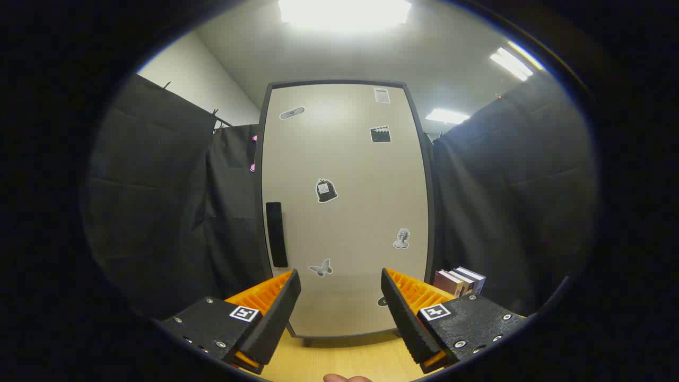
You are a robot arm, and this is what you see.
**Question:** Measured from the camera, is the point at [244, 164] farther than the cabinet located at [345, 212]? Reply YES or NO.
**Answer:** YES

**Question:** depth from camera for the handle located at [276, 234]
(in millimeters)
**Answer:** 301 mm

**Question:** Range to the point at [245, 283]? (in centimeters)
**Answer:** 81.6 cm

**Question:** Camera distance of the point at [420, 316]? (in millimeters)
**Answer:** 63 mm

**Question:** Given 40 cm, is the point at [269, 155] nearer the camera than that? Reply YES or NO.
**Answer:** YES

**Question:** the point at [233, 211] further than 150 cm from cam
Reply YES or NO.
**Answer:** NO

